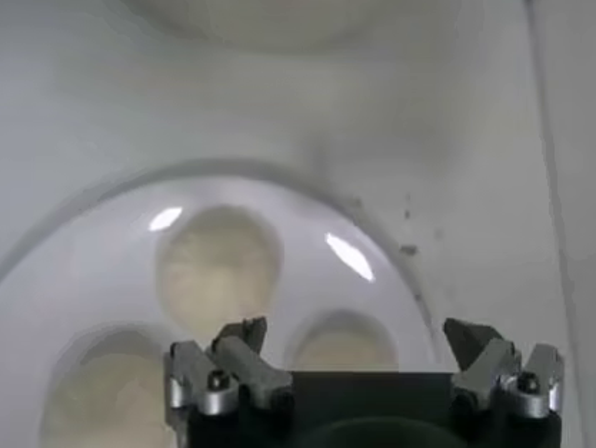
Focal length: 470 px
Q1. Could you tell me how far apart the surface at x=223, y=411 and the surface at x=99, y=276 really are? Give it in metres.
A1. 0.215 metres

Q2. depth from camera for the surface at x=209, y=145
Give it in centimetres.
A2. 36.4 centimetres

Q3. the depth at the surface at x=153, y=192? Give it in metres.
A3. 0.333 metres

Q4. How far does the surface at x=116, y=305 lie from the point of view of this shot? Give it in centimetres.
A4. 32.7 centimetres

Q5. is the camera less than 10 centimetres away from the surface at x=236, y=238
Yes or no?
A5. no

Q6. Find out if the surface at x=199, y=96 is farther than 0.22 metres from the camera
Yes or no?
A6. yes

